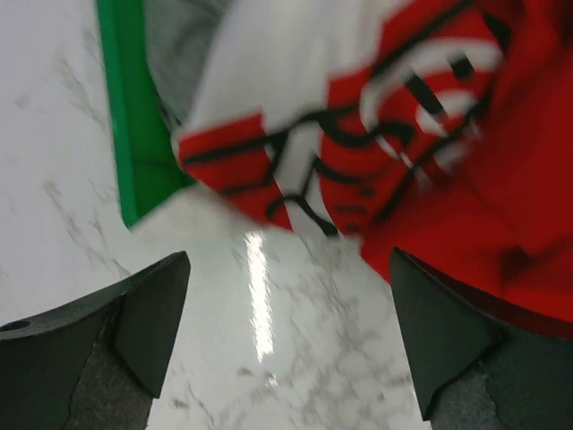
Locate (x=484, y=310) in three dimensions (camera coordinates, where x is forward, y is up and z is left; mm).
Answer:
(83, -22, -46)

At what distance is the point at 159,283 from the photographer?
11.6 centimetres

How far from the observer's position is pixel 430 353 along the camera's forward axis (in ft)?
0.35

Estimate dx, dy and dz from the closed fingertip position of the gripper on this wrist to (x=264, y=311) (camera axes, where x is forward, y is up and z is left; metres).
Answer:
(0.132, -0.057, 0.020)

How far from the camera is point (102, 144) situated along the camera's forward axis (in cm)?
27.7

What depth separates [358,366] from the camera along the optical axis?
0.28m

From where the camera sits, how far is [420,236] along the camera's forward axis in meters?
0.18

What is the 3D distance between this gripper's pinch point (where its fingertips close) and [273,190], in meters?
0.06

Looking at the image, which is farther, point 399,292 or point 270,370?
point 270,370

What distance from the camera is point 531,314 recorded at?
0.08m

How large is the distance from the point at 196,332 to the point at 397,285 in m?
0.20

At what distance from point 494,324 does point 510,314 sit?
10 millimetres

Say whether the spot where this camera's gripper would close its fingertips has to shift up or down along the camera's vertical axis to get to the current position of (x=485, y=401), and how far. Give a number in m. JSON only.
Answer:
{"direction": "down", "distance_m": 0.022}

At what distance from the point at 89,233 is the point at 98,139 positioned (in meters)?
0.08

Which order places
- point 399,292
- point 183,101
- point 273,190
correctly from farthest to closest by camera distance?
point 183,101 > point 273,190 > point 399,292

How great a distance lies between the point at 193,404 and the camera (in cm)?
29.3

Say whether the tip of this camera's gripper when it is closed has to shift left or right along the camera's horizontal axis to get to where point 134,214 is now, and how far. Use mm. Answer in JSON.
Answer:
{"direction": "left", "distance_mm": 96}

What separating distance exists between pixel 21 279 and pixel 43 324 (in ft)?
0.92

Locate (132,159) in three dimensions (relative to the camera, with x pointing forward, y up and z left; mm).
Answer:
(222, 37, 101)

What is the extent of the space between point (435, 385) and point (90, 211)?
0.28 m

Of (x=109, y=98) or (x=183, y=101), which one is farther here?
(x=183, y=101)

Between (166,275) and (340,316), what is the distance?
0.18 meters

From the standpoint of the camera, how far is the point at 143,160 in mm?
232

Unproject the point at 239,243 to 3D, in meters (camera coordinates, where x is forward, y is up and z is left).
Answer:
(0.277, -0.021, 0.041)

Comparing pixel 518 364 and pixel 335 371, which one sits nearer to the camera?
pixel 518 364

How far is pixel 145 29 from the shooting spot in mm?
252

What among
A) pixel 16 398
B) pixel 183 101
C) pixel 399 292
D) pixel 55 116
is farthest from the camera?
pixel 55 116
